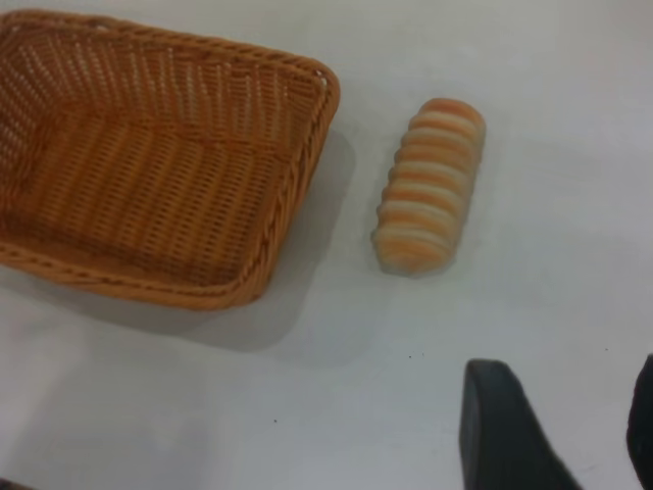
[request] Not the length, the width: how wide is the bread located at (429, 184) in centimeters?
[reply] 6.2 centimeters
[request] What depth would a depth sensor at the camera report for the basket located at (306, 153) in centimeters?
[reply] 42.9 centimeters
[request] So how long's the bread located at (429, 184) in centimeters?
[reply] 14.4 centimeters
